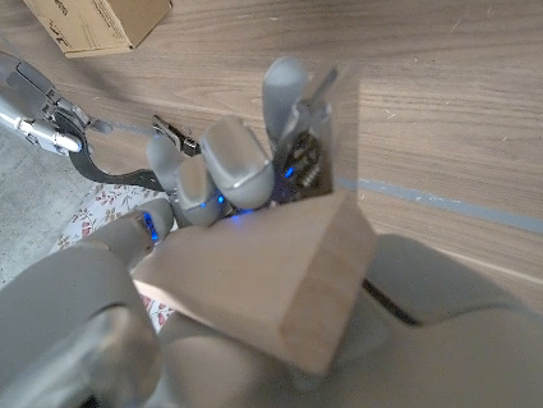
estimated 3D distance, the spot at (x=432, y=246) to the spot at (x=10, y=174) - 103.9 cm
line length the spot at (x=403, y=32) to the spot at (x=346, y=36) - 4.0 cm
the spot at (x=432, y=246) camera depth - 43.7 cm
